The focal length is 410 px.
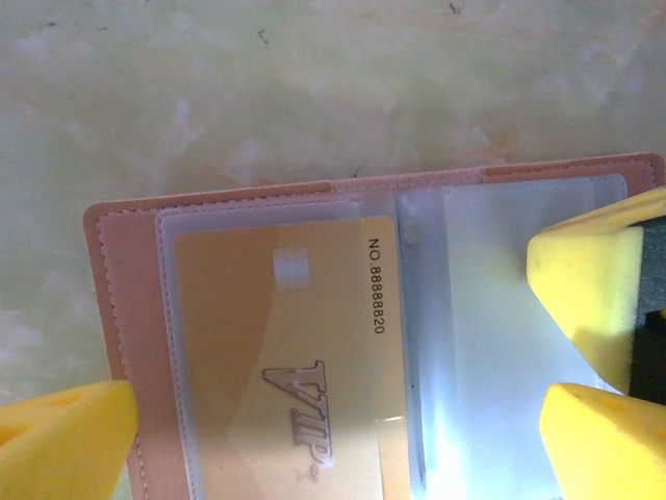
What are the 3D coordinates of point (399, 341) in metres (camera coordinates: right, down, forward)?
(0.018, 0.024, 0.110)

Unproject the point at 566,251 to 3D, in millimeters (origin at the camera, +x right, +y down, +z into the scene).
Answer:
(53, 0, 92)

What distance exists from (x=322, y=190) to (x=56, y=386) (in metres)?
0.085

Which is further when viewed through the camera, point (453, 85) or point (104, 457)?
point (453, 85)

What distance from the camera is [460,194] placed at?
113 mm

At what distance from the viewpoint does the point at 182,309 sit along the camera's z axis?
98mm

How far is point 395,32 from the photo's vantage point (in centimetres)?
11.0

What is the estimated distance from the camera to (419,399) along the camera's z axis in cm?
11.3

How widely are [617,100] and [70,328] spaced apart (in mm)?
167

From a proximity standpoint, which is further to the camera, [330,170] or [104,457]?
[330,170]

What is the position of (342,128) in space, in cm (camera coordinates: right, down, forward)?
(0.3, -3.2, 11.0)

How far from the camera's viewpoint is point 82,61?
0.099 meters

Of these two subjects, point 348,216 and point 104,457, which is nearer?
point 104,457

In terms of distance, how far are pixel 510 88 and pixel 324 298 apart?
0.262 feet

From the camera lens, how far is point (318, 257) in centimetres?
10.2

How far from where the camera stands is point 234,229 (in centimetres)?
9.7

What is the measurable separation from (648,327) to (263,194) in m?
0.089

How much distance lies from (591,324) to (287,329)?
68 millimetres

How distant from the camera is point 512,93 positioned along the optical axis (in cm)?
11.6

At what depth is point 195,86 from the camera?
0.338 ft

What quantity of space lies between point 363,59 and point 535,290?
0.077m
